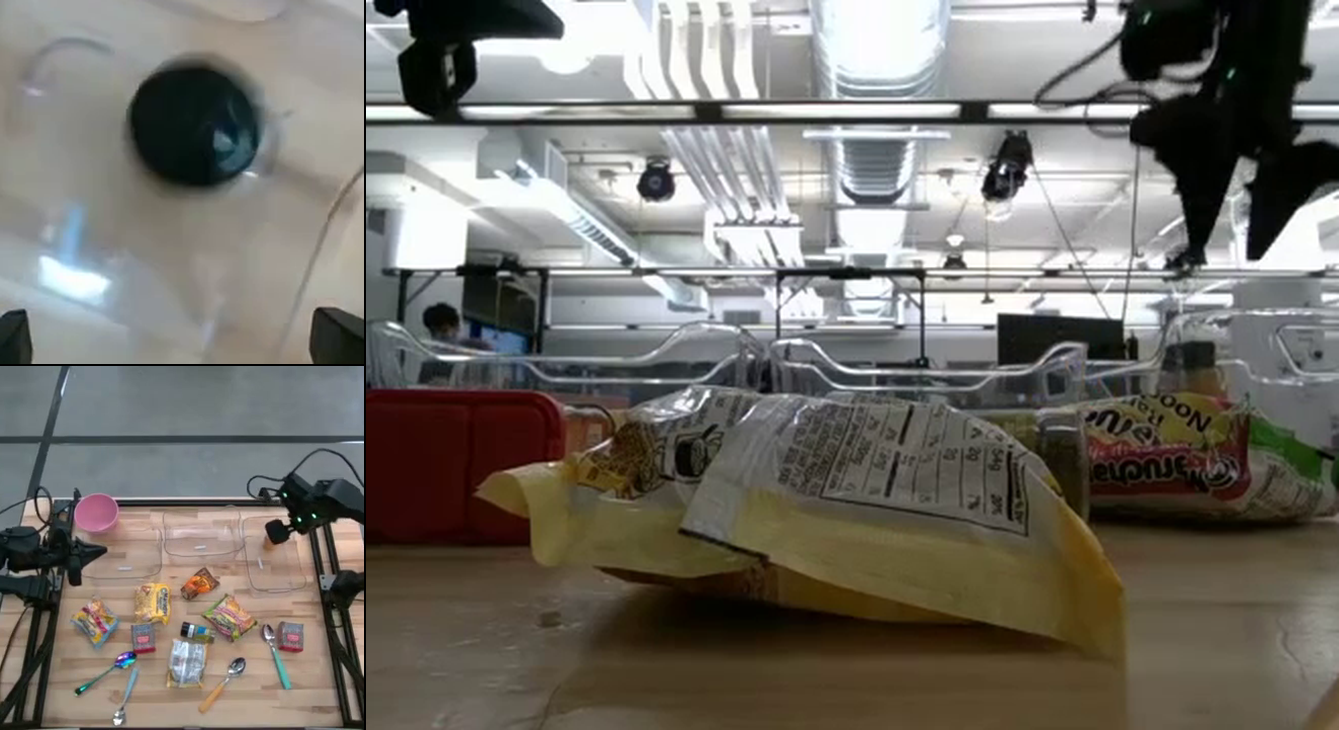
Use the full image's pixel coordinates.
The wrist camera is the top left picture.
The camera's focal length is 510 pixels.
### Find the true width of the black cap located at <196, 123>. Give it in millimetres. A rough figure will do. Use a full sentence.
The black cap located at <196, 123> has a width of 46 millimeters.

